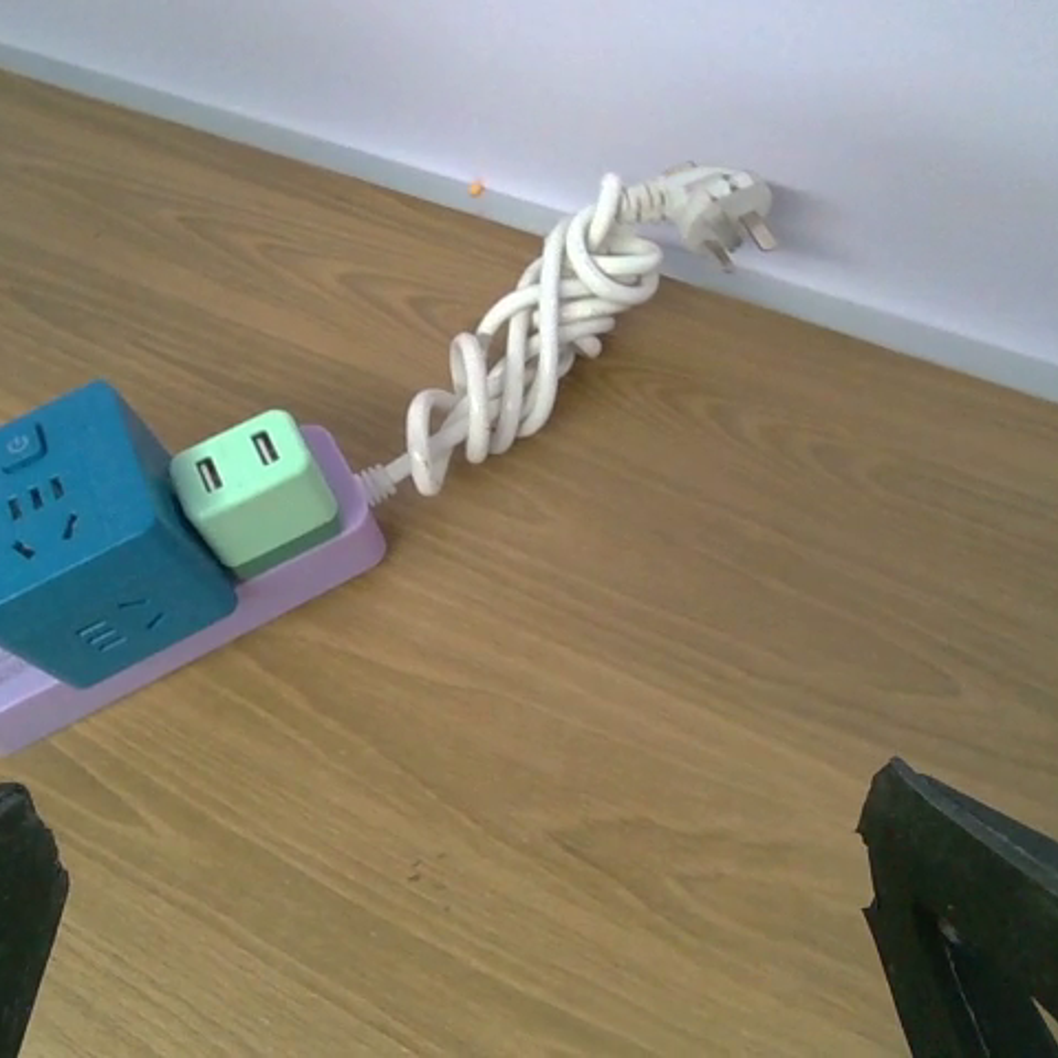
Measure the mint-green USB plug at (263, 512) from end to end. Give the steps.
Actual span ≈ 4.5 cm
Edge pixels: (223, 432), (286, 558)
Apparent span = √((286 - 223)² + (558 - 432)²) = 141 px
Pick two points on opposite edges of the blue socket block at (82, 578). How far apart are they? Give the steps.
Actual span ≈ 8.0 cm
Edge pixels: (6, 426), (127, 666)
Apparent span = √((127 - 6)² + (666 - 426)²) = 269 px
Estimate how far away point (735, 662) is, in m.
0.301
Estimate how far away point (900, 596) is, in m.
0.309
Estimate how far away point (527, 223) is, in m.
0.419
